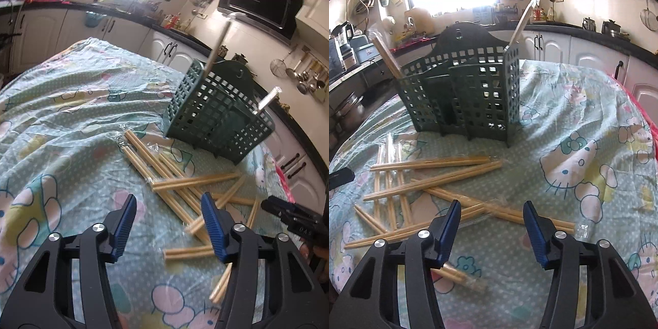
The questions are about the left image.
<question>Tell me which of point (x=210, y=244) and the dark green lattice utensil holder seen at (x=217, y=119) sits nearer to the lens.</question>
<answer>point (x=210, y=244)</answer>
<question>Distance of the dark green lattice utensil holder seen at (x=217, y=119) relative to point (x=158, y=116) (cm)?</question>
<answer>roughly 10.4 centimeters</answer>
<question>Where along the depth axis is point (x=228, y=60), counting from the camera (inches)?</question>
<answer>roughly 8.1 inches</answer>
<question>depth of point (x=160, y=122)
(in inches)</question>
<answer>roughly 10.0 inches</answer>
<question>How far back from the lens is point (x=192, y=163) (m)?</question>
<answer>roughly 0.228 meters</answer>
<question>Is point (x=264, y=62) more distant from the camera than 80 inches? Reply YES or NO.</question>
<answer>NO</answer>
